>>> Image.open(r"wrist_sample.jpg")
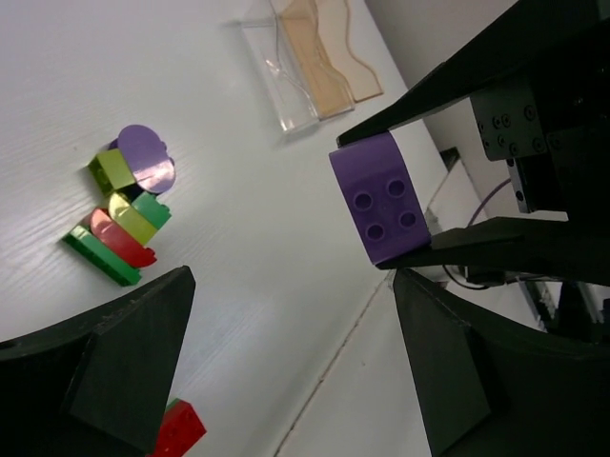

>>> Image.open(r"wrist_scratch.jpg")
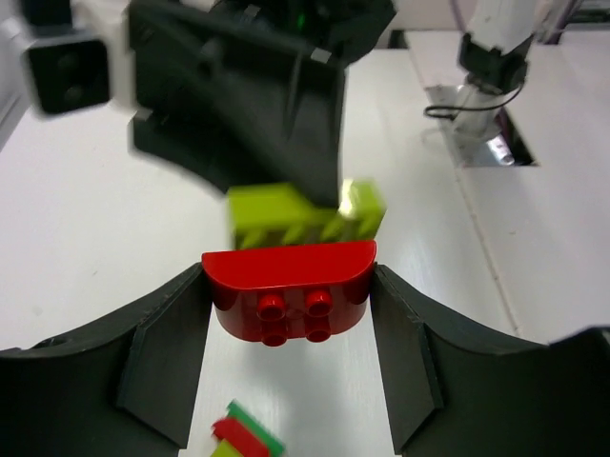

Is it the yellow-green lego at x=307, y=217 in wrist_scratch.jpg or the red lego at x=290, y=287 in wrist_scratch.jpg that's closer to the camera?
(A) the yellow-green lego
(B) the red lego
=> (B)
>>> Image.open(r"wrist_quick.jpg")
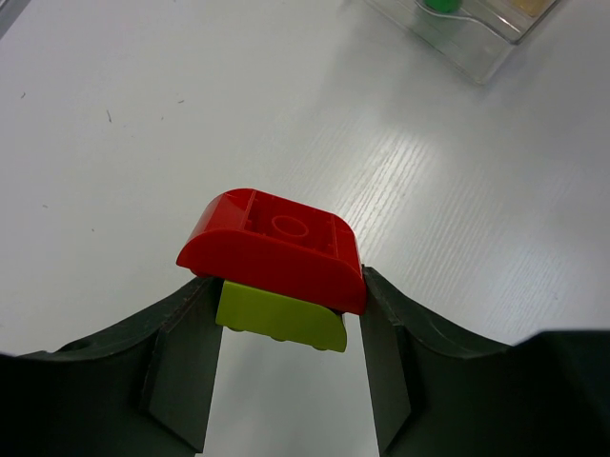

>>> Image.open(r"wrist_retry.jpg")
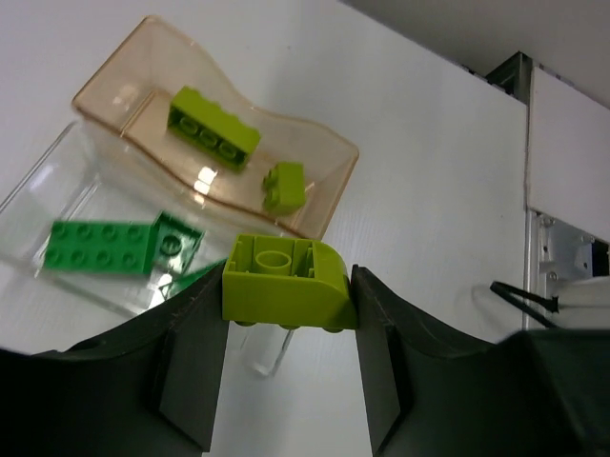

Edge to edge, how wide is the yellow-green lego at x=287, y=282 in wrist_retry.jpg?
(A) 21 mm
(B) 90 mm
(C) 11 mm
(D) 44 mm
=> (D)
